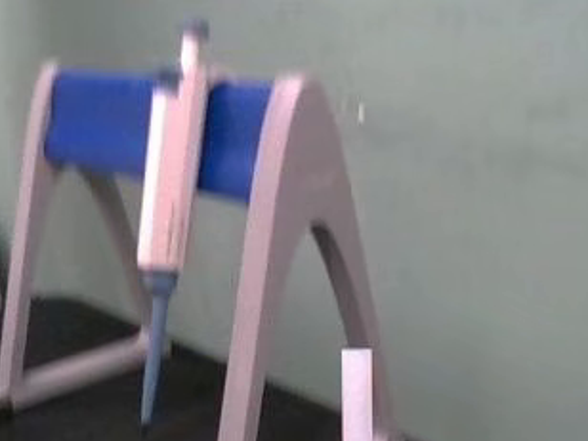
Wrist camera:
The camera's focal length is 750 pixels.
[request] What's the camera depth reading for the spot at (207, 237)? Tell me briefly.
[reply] 1104 mm from the camera.
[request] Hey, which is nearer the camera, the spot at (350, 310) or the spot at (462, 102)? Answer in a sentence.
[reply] It looks like the spot at (350, 310) is nearer.
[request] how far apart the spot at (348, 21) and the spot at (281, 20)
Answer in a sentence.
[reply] That's roughly 104 mm.
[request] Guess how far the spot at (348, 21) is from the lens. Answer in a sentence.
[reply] The spot at (348, 21) sits about 842 mm away.
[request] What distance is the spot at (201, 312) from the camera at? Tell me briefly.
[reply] Close to 1160 mm.
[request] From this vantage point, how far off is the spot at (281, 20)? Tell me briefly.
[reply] Roughly 913 mm.
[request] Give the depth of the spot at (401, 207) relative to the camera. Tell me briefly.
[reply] About 844 mm from the camera.
